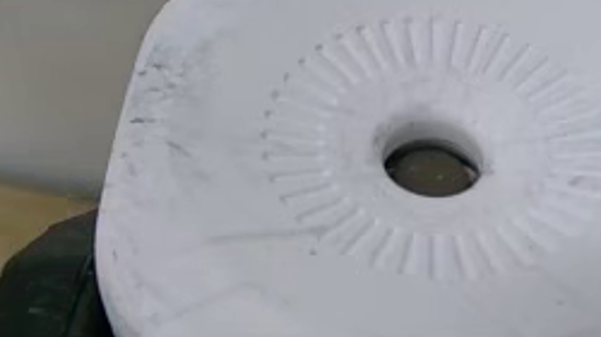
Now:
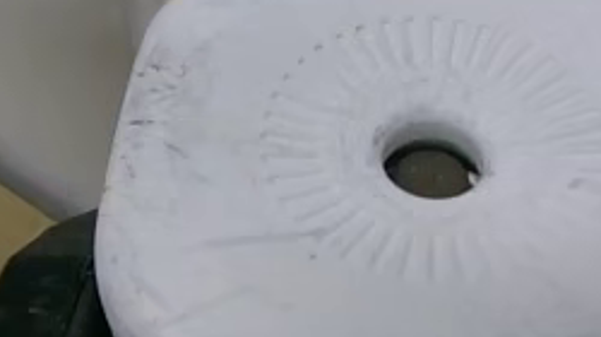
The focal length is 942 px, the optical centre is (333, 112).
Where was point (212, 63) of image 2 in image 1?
moved
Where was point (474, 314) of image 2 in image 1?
moved
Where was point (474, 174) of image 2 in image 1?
moved
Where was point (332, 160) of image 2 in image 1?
moved
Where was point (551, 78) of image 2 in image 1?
moved
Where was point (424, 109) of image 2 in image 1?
moved
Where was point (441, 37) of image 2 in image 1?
moved
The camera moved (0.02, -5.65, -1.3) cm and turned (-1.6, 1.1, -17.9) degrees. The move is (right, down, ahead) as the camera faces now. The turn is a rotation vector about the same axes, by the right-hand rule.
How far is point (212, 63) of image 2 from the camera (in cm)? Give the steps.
Match in image 1: it moved, so can't triangulate
Depth ≈ 8.5 cm
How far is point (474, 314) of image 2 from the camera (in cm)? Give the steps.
Match in image 1: it moved, so can't triangulate
Depth ≈ 6.8 cm
